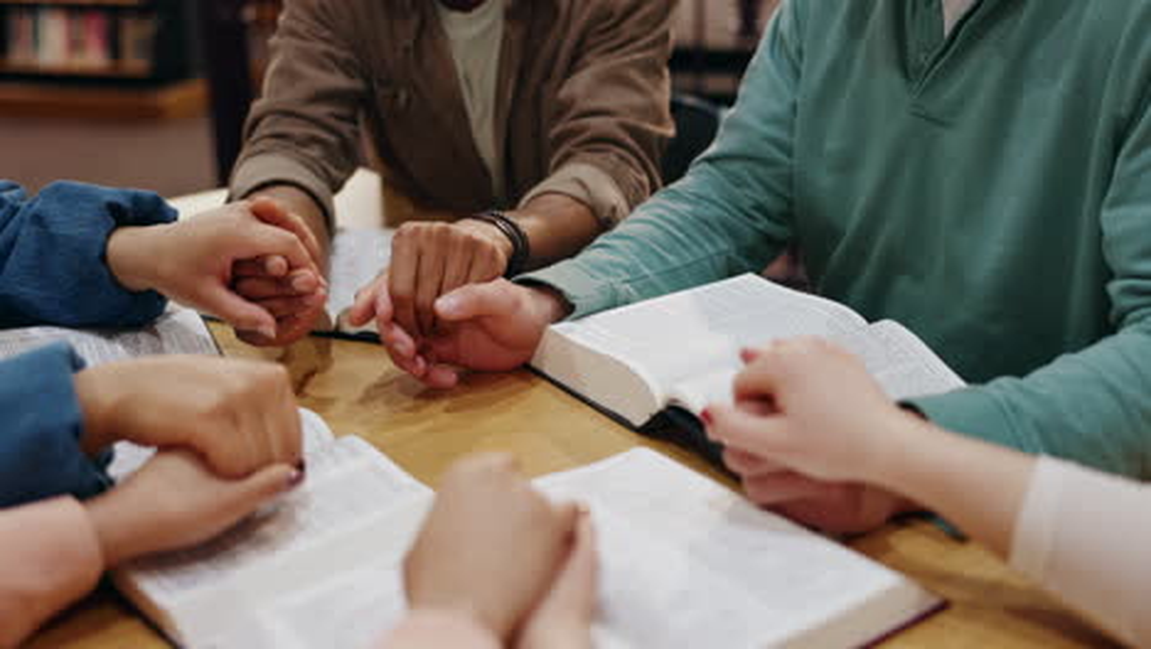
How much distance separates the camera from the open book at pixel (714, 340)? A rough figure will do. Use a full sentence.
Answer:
The depth at the open book at pixel (714, 340) is 1.2m.
